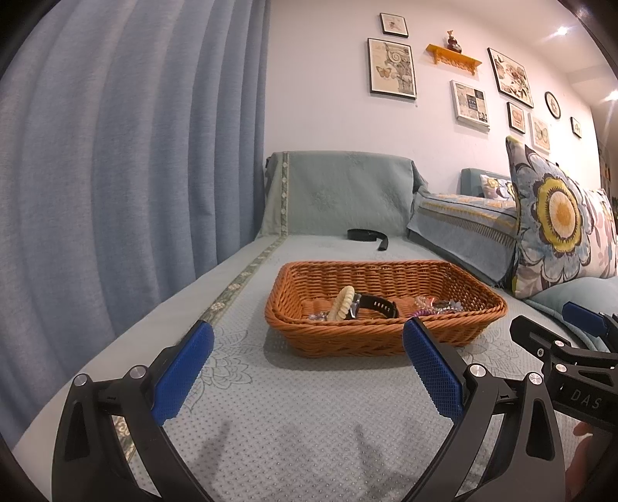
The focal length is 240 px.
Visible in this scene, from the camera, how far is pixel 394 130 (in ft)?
4.06

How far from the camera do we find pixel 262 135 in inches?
49.69

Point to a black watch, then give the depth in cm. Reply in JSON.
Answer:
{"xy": [377, 307], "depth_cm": 29.9}

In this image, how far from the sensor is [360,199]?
45.86 inches

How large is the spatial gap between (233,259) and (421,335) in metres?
0.70

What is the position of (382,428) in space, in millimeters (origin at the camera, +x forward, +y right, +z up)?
(151, 62, -143)

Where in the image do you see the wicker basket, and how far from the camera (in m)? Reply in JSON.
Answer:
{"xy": [371, 340], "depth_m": 0.226}

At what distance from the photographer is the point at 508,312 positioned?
12.52 inches

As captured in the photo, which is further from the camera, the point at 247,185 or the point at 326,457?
the point at 247,185

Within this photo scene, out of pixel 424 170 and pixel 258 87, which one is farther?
pixel 424 170

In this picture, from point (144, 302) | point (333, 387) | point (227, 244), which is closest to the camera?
point (333, 387)

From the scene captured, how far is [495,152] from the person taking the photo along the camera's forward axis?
118.5cm

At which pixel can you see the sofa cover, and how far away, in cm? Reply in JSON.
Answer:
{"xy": [309, 425], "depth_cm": 16.0}

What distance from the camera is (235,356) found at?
248 millimetres

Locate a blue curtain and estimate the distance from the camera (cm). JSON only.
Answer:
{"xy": [128, 154], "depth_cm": 34.2}

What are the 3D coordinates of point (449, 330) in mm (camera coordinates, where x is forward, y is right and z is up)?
(219, 156, -83)

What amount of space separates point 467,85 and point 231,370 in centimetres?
198.3

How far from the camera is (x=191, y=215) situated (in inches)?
26.77

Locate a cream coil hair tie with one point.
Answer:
(342,303)

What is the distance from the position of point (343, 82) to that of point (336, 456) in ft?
5.33

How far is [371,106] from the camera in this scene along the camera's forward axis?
3.968 ft

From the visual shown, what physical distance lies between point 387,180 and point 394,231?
269 mm
